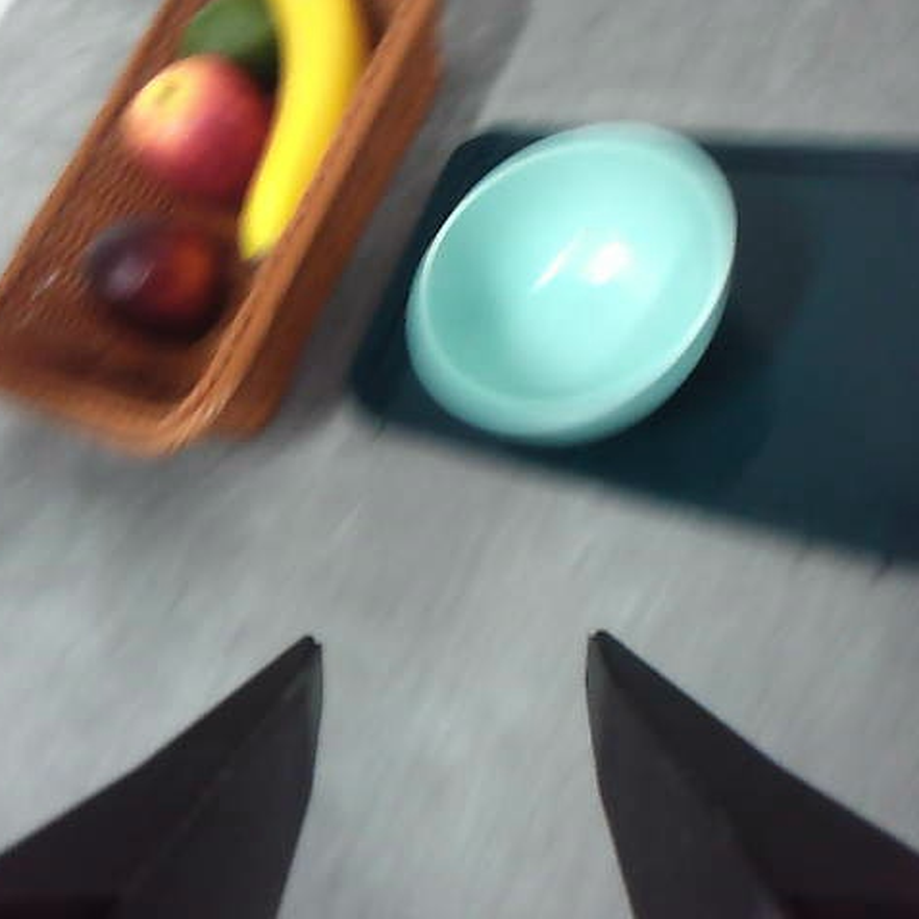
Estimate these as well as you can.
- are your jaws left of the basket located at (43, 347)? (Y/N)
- N
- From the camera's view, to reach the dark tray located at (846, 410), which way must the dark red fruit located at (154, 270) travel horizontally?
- right
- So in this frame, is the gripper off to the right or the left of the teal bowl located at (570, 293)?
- left
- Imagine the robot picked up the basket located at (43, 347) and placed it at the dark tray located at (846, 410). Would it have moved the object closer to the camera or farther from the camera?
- closer
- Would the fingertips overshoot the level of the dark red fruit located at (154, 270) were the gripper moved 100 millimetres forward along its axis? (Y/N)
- N
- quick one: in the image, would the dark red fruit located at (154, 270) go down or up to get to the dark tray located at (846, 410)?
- down
